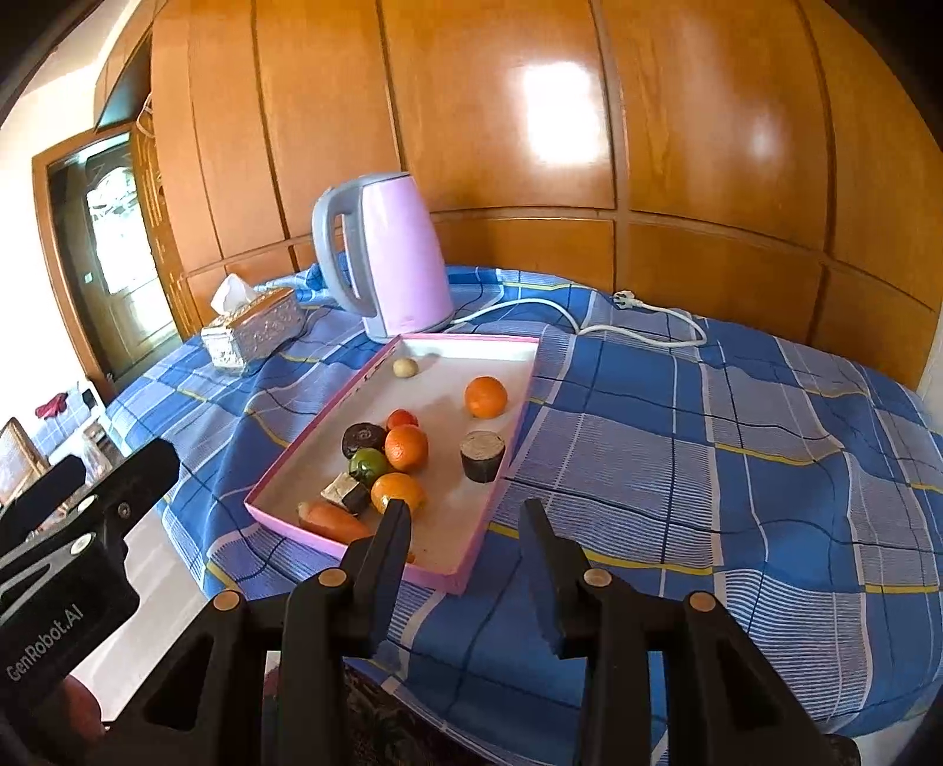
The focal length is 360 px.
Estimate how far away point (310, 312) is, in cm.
69.1
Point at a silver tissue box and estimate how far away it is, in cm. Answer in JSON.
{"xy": [240, 339], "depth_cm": 50.0}
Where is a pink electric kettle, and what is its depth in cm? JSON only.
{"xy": [394, 256], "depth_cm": 44.5}
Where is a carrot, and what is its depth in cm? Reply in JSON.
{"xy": [319, 517], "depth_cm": 23.5}
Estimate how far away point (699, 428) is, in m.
0.311
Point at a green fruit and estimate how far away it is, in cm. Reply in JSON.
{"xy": [368, 464], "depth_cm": 27.3}
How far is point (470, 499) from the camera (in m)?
0.269
